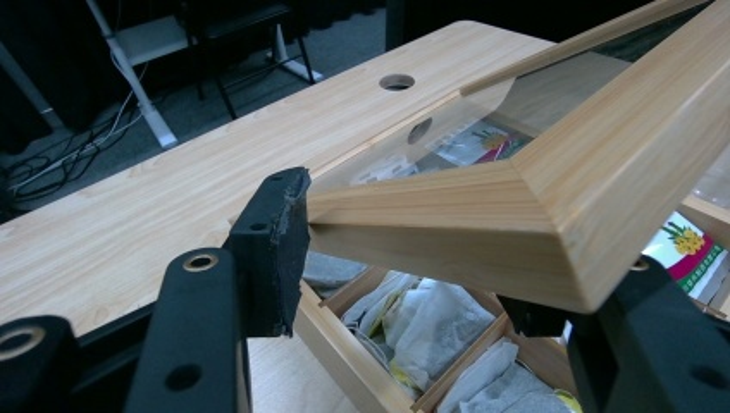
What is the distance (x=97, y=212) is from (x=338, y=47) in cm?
217.5

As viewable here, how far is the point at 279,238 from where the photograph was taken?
3.16 inches

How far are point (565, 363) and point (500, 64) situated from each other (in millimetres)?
476

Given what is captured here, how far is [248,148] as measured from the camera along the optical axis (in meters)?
0.433

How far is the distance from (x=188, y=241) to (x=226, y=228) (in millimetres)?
35

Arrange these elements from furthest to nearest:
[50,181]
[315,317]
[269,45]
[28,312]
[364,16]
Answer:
[364,16] → [269,45] → [50,181] → [28,312] → [315,317]

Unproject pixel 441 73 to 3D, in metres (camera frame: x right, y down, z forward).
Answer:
(0.112, -0.191, 0.535)

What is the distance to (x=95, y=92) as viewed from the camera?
5.891ft

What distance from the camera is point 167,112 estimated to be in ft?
5.977

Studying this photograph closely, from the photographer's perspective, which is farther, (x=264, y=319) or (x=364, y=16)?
(x=364, y=16)

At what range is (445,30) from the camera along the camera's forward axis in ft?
2.122

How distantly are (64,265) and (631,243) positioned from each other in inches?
16.02

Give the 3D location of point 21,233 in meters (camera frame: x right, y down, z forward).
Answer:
(-0.332, 0.027, 0.360)

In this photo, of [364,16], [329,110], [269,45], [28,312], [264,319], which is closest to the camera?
[264,319]

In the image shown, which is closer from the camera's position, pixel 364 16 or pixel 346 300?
pixel 346 300

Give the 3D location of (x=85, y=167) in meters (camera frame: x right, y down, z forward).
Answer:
(-1.170, -0.160, 1.554)

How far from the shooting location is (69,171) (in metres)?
1.542

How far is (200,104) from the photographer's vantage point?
73.02 inches

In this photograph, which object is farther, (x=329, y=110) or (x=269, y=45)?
(x=269, y=45)

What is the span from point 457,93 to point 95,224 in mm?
366

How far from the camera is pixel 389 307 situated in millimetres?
205

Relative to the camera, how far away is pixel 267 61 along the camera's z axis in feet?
7.145

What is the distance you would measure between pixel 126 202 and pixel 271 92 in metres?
1.661
